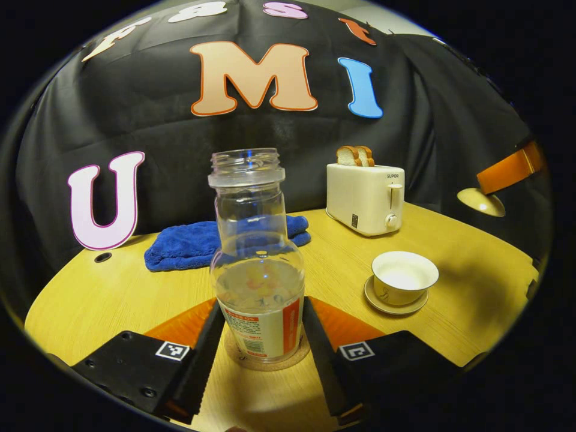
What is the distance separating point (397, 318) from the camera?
0.563 ft

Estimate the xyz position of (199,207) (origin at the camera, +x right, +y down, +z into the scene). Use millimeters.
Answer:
(-245, -28, 492)

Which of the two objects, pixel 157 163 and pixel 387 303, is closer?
pixel 387 303

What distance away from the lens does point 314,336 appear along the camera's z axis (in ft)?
0.312

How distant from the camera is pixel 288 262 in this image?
10.1 cm

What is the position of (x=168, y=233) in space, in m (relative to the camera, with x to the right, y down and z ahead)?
(-0.263, 0.045, 0.365)

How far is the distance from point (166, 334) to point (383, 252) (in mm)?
368

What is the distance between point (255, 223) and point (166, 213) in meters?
0.491

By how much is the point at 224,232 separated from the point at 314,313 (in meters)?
0.083

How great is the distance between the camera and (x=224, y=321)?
0.115m

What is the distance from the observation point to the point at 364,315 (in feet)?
0.610

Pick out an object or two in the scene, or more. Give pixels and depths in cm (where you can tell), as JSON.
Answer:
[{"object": "round cork coaster", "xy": [271, 365]}, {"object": "white teacup", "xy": [404, 278], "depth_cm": 20.2}]

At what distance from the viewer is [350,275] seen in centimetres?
27.5

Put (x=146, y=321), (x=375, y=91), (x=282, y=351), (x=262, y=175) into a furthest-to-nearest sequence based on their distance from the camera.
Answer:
(x=375, y=91) > (x=146, y=321) > (x=282, y=351) > (x=262, y=175)

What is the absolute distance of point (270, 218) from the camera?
95 mm

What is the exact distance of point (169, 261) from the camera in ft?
0.939

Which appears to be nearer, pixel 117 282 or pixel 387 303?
pixel 387 303

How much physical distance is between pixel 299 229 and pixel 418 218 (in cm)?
42.9
